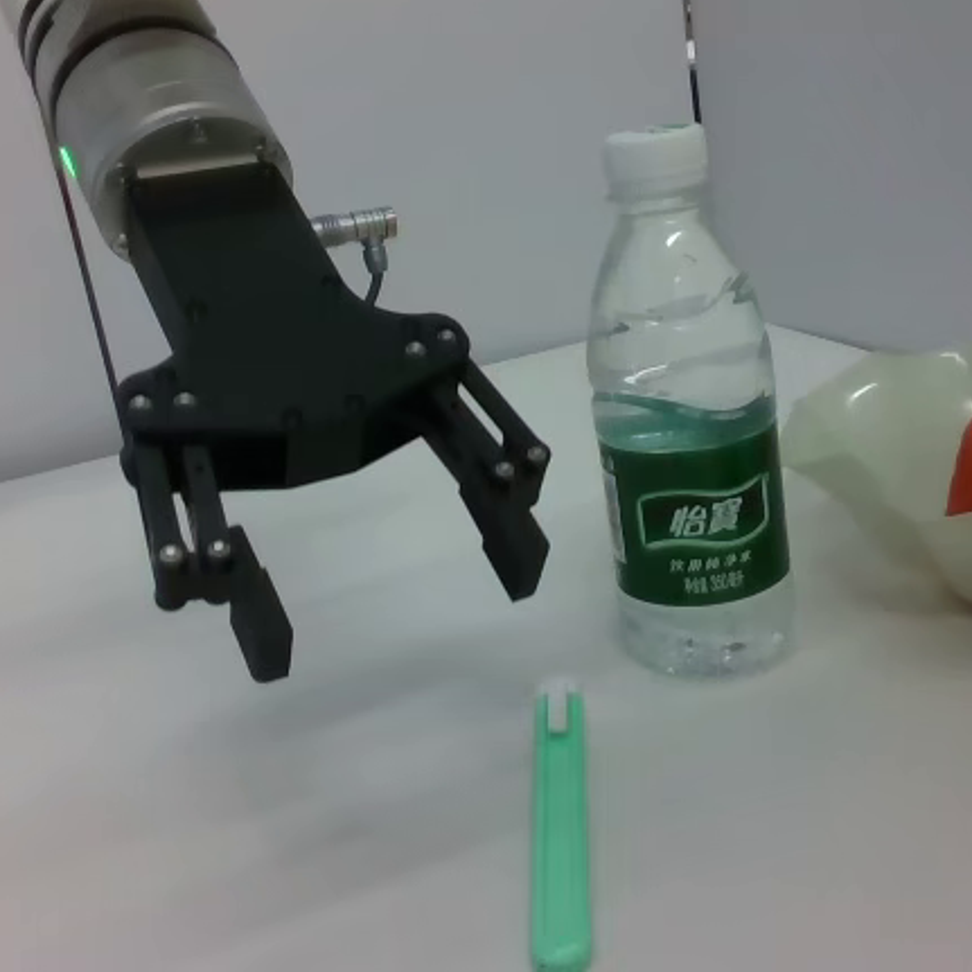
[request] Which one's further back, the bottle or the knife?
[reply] bottle
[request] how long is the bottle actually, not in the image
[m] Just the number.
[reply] 0.177
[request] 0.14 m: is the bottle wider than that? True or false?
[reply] false
